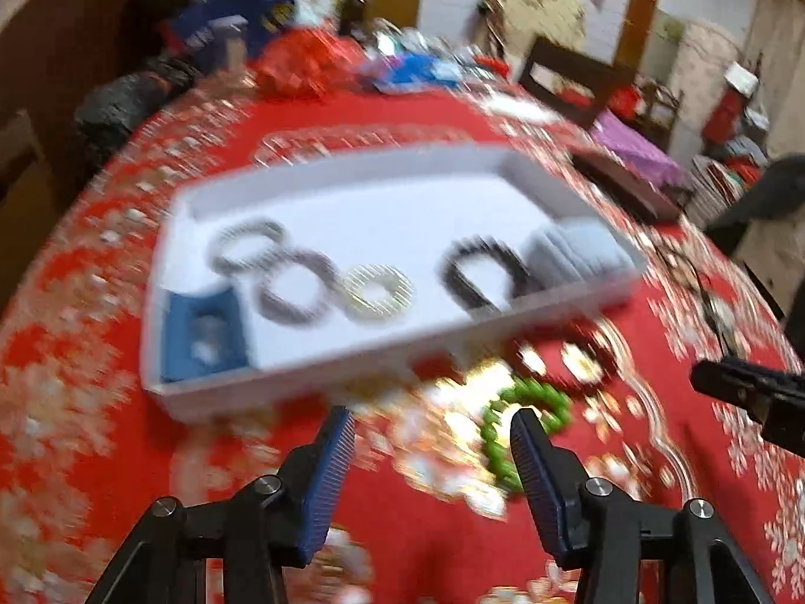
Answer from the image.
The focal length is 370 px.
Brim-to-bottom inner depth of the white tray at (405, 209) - 32 millimeters
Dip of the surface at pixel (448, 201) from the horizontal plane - 1 deg
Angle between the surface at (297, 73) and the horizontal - 51 deg
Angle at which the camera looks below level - 46 deg
